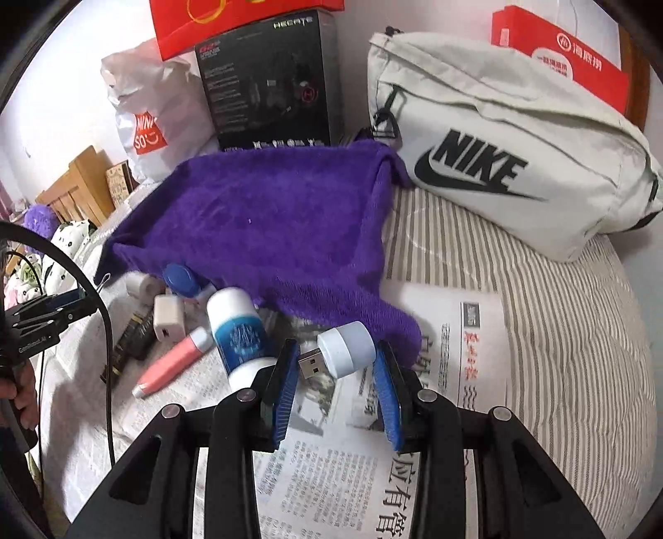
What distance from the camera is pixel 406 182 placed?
27.4 centimetres

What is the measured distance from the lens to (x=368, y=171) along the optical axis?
0.893 feet

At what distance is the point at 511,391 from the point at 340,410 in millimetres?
119

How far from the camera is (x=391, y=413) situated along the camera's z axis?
0.243 ft

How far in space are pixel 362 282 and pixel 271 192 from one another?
7.81 inches

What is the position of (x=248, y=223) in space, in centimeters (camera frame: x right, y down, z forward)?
(-9.6, -6.4, 25.5)

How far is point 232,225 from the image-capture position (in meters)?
0.26

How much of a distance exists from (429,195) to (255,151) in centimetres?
23.9

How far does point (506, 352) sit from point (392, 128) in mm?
240

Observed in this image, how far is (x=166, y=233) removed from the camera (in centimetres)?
26.7

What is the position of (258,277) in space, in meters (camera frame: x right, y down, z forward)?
(-0.054, -0.004, 0.167)

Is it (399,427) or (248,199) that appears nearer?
(399,427)

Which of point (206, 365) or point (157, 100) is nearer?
point (206, 365)

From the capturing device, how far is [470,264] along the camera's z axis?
0.21 m

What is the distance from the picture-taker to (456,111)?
7.28 inches

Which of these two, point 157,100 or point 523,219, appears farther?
point 157,100

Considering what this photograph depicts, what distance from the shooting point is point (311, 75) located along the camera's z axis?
0.26 metres
